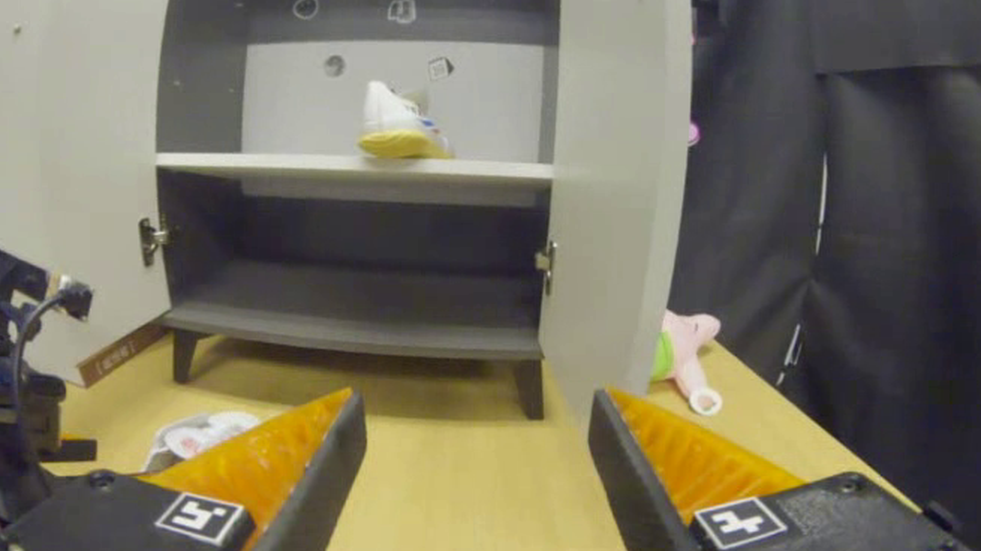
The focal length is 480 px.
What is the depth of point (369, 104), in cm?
44.0
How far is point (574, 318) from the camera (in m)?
0.36
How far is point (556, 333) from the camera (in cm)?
41.4
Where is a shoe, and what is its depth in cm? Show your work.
Pixel: (403, 135)
Opposite edges: (364, 116), (438, 129)
Apparent size = sqrt((438 - 364)^2 + (129 - 116)^2) = 75 px
Actual size: about 7.3 cm
Depth = focal length * actual size / apparent size = 480 * 7.3 / 75 = 46.7 cm
